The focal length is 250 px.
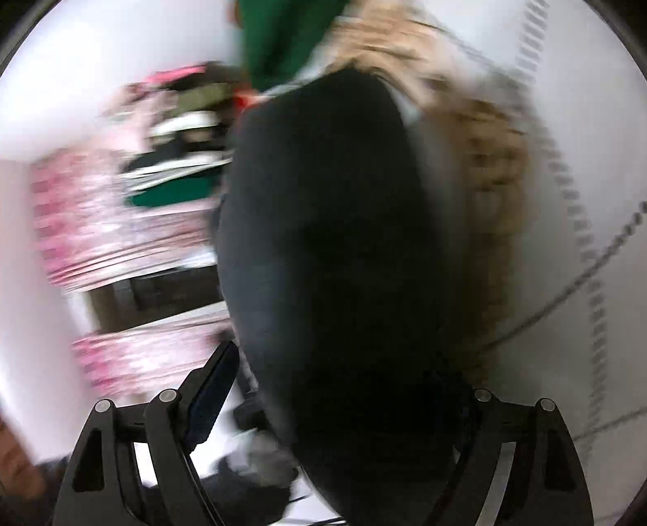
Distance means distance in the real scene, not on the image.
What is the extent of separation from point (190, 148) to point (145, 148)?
0.32m

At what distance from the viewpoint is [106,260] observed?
1.68 m

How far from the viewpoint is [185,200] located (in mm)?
1447

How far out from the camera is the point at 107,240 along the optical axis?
5.339 ft

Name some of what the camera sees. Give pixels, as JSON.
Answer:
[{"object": "tan fuzzy garment", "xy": [488, 172]}]

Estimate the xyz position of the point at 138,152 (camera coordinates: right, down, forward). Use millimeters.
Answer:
(-1199, -751, 1203)

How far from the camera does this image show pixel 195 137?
1.31 m

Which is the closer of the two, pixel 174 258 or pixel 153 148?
pixel 153 148

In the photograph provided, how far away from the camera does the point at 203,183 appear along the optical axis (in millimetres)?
1461

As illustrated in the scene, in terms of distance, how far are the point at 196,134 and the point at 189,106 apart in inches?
8.34

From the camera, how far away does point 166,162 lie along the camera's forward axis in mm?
1258

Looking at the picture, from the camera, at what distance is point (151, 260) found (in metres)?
1.80

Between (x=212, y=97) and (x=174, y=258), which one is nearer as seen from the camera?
(x=212, y=97)

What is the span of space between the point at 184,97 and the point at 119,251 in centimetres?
141.7

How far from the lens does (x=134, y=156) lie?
124.0 centimetres

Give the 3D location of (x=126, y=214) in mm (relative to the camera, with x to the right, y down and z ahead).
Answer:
(-1614, -433, 1585)

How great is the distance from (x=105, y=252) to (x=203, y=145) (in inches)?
55.28
